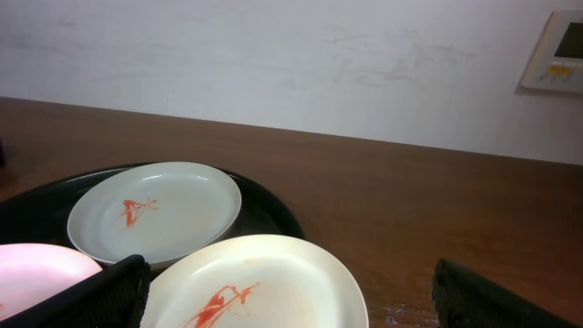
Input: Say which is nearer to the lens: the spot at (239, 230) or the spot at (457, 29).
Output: The spot at (239, 230).
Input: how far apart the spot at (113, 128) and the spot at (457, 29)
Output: About 0.664 metres.
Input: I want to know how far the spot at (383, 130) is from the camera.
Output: About 0.608 metres.
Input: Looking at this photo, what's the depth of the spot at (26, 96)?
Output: About 0.666 metres.
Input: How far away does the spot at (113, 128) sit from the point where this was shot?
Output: About 0.582 metres.
